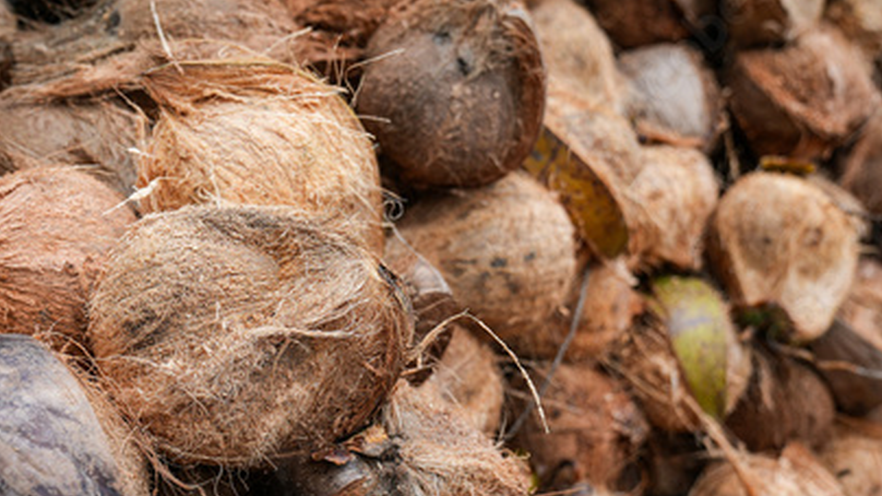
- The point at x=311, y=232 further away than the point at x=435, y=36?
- No.
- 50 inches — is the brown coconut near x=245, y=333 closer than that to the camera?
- Yes.
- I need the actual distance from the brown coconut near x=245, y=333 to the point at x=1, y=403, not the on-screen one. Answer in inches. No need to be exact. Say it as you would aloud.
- Four inches.
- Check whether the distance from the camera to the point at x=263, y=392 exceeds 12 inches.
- Yes.
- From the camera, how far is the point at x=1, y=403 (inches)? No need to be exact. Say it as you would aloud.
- Twenty inches.
